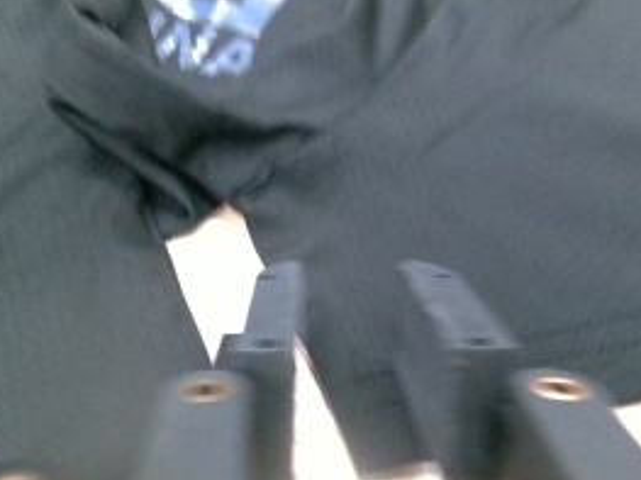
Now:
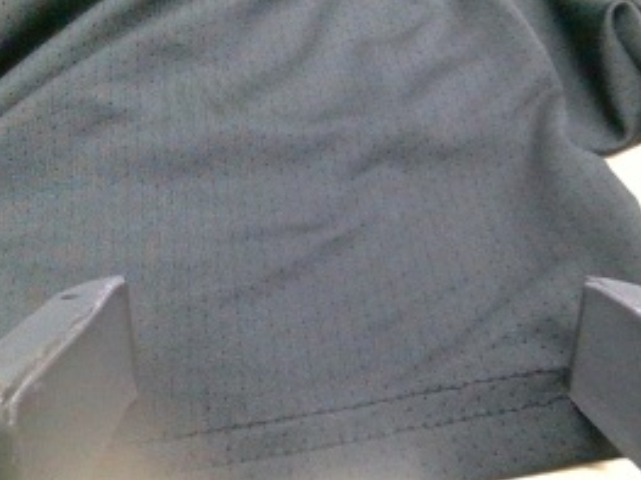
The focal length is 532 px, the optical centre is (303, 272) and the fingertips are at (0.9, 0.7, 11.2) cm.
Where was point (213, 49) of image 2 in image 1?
out of view
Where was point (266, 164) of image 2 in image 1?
out of view
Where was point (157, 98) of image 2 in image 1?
out of view
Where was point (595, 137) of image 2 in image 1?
[169, 220]
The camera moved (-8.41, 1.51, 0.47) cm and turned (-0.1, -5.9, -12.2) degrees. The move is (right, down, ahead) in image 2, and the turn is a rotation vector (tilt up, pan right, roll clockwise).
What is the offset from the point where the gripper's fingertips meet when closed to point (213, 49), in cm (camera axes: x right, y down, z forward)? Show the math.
In image 1: out of view, so can't triangulate
Estimated depth ≈ 13.5 cm
Right of the camera = (x - centre x) × depth / focal length = (213 - 303) × 13.5 / 532 = -2.3 cm
Down from the camera = (y - centre y) × depth / focal length = (49 - 272) × 13.5 / 532 = -5.7 cm
Offset = (right, down, depth) - fingertips = (-2.3, -5.7, 13.5) - (0.9, 0.7, 11.2) = (-3.2, -6.4, 2.3) cm
Between the fingers? no
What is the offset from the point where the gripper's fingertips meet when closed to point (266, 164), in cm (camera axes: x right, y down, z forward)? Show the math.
In image 1: out of view, so can't triangulate
Estimated depth ≈ 12.2 cm
Right of the camera = (x - centre x) × depth / focal length = (266 - 303) × 12.2 / 532 = -0.8 cm
Down from the camera = (y - centre y) × depth / focal length = (164 - 272) × 12.2 / 532 = -2.5 cm
Offset = (right, down, depth) - fingertips = (-0.8, -2.5, 12.2) - (0.9, 0.7, 11.2) = (-1.7, -3.2, 1.0) cm
Between the fingers? no
